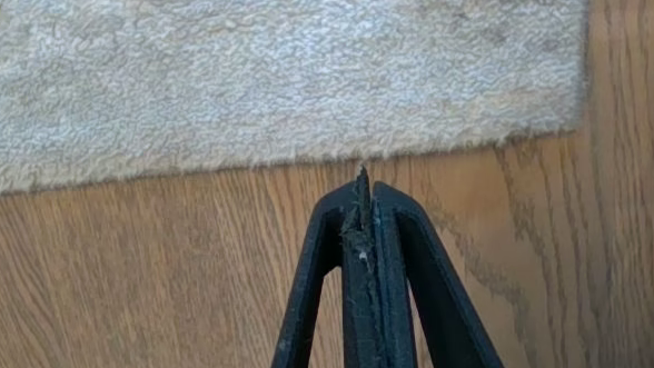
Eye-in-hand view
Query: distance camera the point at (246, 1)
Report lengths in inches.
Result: 16.6 in
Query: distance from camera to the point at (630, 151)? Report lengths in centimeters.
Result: 46.3 cm
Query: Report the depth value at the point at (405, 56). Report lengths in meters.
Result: 0.422 m
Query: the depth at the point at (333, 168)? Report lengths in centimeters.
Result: 46.5 cm
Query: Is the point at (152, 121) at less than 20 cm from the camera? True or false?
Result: false
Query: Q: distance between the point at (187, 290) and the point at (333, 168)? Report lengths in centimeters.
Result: 13.5 cm
